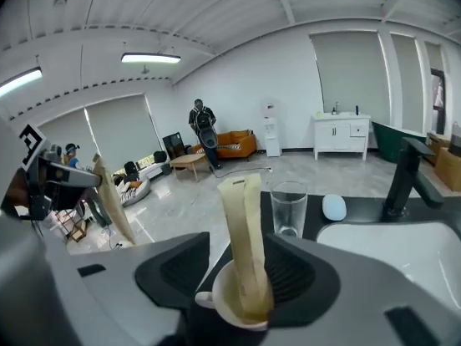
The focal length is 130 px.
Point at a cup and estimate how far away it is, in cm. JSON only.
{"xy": [289, 196], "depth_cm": 20.5}
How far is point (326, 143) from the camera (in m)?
1.939
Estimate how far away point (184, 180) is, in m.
2.724
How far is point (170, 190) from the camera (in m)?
2.387
